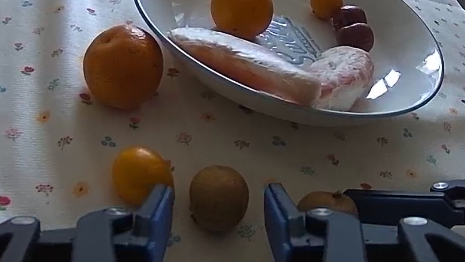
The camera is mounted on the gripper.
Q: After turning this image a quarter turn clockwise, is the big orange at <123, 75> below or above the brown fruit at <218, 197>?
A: above
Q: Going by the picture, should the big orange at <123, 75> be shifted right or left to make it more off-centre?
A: left
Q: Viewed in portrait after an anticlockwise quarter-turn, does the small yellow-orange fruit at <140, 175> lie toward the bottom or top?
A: bottom
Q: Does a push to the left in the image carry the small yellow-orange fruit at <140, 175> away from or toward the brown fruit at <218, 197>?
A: away from
